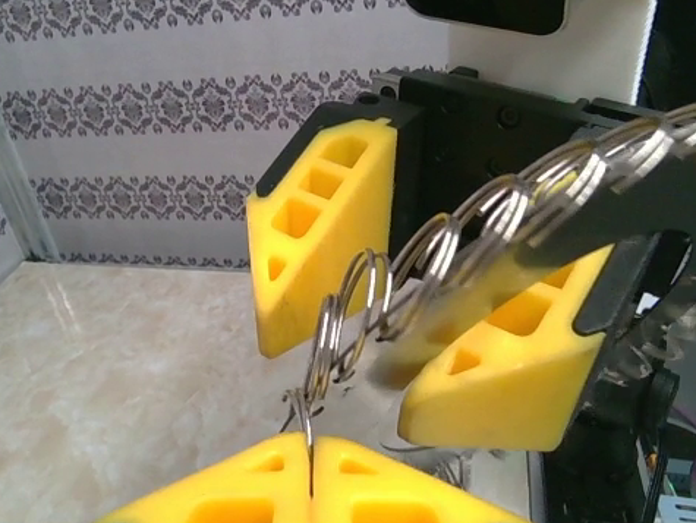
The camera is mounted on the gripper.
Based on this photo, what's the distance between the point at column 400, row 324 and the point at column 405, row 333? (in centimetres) approx. 0.3cm
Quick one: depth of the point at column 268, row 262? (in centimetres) approx. 13.1cm
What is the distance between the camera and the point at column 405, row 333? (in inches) approx. 4.3in
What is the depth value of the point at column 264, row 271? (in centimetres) approx. 12.9cm
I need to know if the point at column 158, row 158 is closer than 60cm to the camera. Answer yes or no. no
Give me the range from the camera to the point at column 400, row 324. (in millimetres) approx. 106mm
